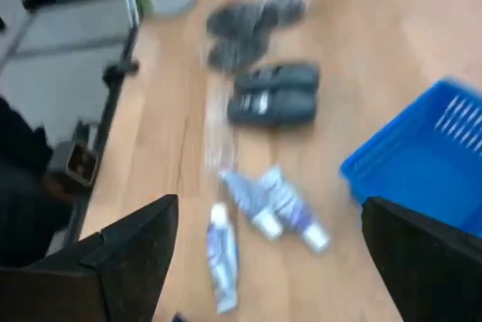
* **the tubes at (265, 209) forward offset from fingertips along the gripper's pointing direction (cm):** 17.7
* **Wrist image vertical direction from the gripper axis for the tubes at (265, 209):** down
